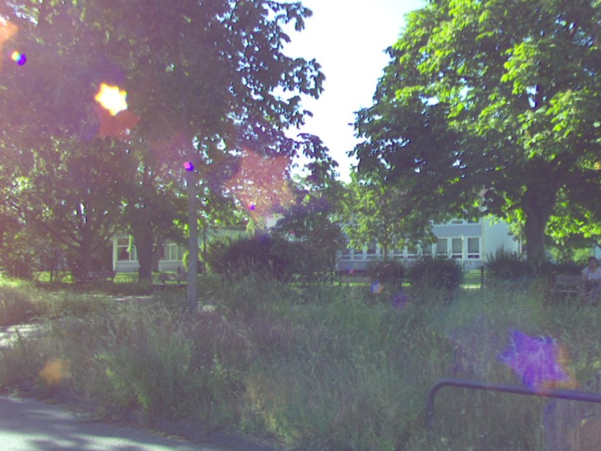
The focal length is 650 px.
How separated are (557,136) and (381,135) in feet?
13.2

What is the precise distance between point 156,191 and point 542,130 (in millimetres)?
20036

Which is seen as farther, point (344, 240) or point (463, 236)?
point (463, 236)

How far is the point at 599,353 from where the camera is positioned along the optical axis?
6219 mm

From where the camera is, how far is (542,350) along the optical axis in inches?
267

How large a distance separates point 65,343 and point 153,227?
58.1 feet

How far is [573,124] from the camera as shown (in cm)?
1226

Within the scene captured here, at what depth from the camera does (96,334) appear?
9.05 metres

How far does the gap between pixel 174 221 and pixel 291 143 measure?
53.0 feet

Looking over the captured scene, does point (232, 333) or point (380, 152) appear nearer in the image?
point (232, 333)

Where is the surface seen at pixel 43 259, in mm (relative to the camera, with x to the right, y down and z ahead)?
(-12498, 1644, 31933)

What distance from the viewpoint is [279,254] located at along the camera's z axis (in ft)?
68.3

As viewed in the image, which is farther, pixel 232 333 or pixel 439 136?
pixel 439 136

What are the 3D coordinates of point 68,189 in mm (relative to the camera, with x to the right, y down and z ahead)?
(-8679, -1310, 24505)

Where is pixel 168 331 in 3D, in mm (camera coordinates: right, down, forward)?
(-1628, 1268, 8022)

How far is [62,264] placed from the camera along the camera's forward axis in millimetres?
32371

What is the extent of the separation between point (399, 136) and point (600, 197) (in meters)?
5.02

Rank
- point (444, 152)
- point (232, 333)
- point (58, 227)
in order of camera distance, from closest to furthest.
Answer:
1. point (232, 333)
2. point (444, 152)
3. point (58, 227)

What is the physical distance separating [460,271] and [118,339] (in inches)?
453

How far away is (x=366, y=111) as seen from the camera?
17196mm

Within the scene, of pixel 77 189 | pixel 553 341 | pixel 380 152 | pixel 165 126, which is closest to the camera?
pixel 553 341

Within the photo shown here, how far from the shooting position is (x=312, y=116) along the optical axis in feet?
36.3

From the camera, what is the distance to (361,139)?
648 inches
